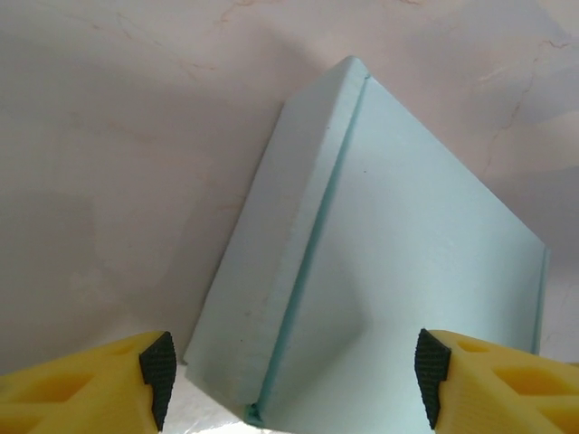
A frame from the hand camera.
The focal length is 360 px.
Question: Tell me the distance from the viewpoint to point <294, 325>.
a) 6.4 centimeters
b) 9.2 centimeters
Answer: b

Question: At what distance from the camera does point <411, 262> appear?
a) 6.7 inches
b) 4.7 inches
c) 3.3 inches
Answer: b

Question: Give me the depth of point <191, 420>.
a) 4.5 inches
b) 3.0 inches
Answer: a

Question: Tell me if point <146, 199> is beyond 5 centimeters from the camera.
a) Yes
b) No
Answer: a

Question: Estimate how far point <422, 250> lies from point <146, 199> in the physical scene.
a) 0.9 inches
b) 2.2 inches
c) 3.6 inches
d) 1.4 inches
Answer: c

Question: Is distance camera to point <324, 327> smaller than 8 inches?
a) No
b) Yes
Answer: b

